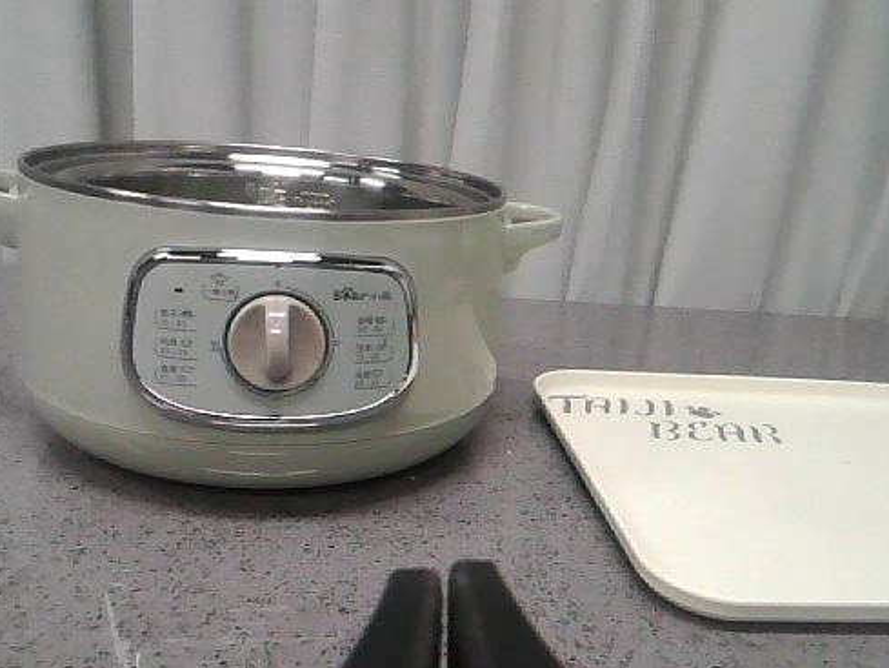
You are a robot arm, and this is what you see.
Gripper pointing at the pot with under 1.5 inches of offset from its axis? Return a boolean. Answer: False
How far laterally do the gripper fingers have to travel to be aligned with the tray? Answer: 6.4 inches right.
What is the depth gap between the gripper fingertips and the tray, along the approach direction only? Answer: 11.4 inches.
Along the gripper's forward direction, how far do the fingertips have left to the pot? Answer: 9.3 inches.
